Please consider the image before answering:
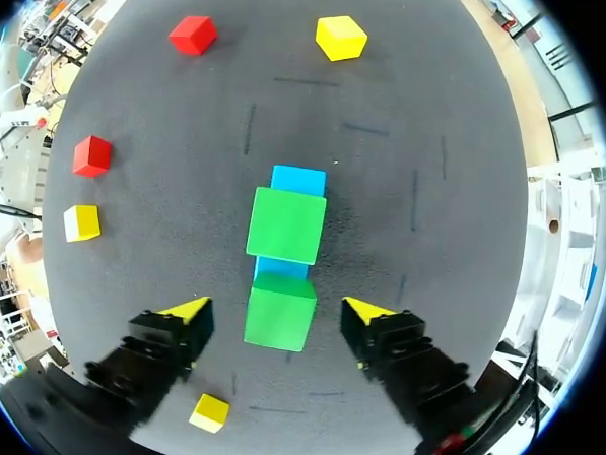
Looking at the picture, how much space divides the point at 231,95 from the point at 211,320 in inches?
6.25

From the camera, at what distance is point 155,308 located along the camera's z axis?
0.147 metres

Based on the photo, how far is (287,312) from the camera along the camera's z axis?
9.2cm

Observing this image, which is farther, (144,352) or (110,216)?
(110,216)

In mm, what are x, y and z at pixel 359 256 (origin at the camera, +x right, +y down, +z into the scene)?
(41, 21, 150)

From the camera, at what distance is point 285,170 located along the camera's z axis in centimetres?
11.6

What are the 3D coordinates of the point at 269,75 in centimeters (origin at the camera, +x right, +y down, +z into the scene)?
(-2.4, -12.2, 14.0)

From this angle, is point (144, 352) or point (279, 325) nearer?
point (144, 352)

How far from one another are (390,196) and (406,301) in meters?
0.085

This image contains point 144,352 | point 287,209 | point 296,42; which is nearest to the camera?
point 144,352

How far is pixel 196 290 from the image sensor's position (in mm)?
147

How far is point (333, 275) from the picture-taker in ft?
0.494

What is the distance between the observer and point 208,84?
0.453 ft

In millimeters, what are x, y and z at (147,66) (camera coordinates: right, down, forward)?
(-160, -173, 132)

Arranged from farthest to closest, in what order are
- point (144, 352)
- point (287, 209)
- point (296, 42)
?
1. point (296, 42)
2. point (287, 209)
3. point (144, 352)

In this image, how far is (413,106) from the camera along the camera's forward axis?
0.146 m

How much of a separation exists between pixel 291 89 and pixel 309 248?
12.6cm

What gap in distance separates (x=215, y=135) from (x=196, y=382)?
0.229 meters

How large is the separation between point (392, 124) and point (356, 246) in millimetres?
100

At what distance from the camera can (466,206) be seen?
0.499 feet

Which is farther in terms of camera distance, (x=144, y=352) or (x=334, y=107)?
(x=334, y=107)

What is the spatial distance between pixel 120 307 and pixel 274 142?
215 millimetres

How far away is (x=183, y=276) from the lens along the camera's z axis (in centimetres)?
14.6
